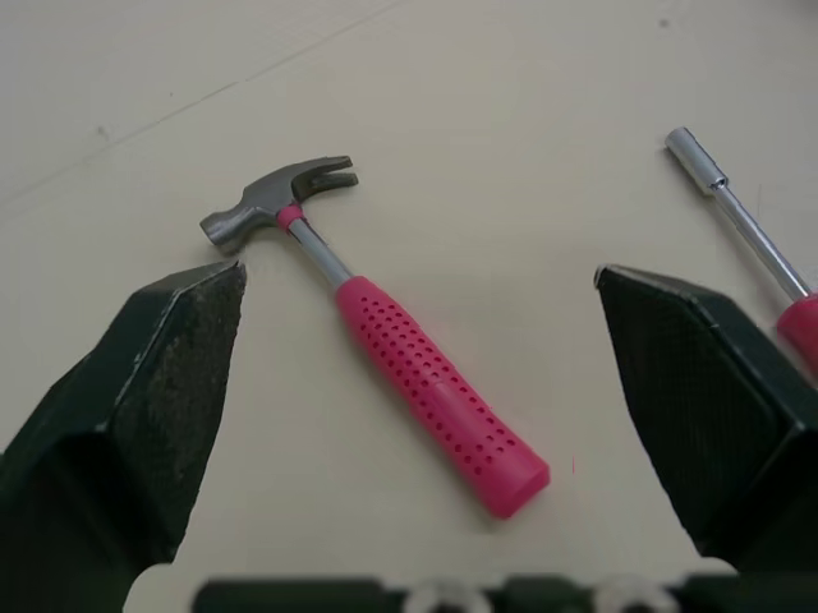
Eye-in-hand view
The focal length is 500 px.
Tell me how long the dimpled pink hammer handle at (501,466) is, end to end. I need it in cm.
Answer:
10cm
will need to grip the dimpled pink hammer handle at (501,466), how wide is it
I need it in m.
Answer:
0.02m
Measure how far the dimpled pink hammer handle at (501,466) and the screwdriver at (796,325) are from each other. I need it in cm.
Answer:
11cm
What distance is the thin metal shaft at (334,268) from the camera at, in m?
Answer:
0.19m
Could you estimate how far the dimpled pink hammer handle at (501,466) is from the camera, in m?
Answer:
0.15m
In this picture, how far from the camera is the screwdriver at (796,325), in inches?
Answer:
6in
